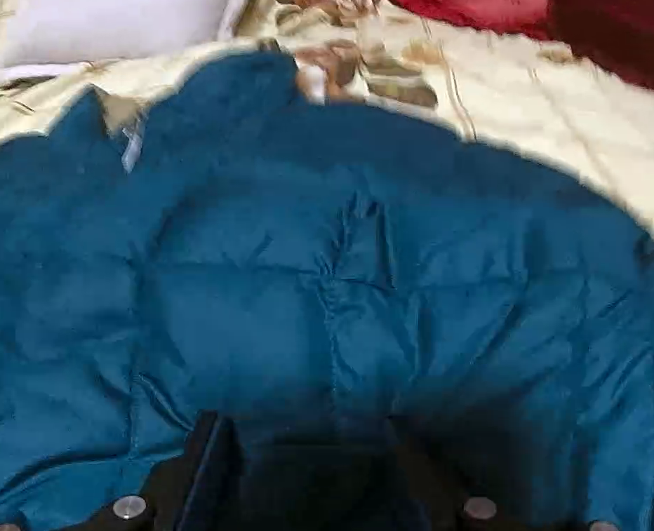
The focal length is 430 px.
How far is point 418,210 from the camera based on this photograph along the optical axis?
0.596 ft

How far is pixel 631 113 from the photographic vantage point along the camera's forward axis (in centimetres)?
37.1

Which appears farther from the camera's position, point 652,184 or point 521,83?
point 521,83

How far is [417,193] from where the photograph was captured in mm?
190

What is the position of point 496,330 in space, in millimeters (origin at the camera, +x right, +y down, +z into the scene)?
(58, 21, 138)

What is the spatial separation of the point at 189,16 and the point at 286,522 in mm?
597

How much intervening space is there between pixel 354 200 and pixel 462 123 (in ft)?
0.588

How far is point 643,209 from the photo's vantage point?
9.58 inches

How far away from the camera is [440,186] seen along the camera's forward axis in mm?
195

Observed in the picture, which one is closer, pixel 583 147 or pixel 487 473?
pixel 487 473

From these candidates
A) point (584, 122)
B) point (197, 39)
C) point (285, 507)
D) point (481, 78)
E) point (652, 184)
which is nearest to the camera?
point (285, 507)

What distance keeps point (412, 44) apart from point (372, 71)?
104 mm

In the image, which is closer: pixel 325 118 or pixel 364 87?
pixel 325 118

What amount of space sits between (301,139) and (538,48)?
63.3 cm

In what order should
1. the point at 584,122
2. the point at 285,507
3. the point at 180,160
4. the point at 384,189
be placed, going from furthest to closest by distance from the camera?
the point at 584,122, the point at 180,160, the point at 384,189, the point at 285,507

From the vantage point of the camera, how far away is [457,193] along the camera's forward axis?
19.1 centimetres

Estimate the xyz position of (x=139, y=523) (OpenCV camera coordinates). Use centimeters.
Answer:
(-3.4, 4.6, 6.2)

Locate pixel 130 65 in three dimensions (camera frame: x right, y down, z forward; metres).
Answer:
(-0.241, -0.261, 0.462)

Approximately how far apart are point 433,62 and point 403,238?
1.065 ft

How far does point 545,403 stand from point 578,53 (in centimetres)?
75.5

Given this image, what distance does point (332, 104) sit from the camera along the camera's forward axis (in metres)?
0.241

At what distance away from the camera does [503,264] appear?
158mm

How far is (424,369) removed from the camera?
0.131m
